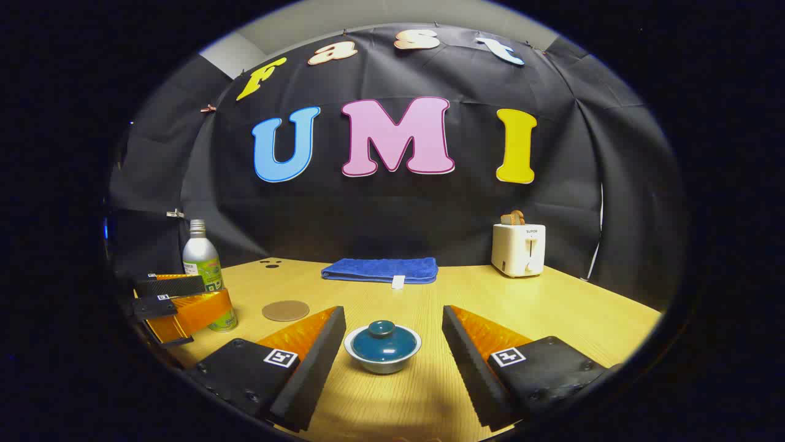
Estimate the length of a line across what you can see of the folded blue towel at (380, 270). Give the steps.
Actual size: about 37.9 cm
Edge pixels: (321, 272), (438, 270)
Apparent size = sqrt((438 - 321)^2 + (272 - 270)^2) = 117 px
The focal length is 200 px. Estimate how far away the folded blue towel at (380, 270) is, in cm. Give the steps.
Depth = focal length * actual size / apparent size = 200 * 37.9 / 117 = 64.8 cm
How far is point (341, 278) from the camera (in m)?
0.584
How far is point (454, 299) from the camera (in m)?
0.414
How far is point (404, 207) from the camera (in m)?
0.692
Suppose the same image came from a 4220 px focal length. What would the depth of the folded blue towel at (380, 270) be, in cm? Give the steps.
Depth = focal length * actual size / apparent size = 4220 * 37.9 / 117 = 1367.0 cm
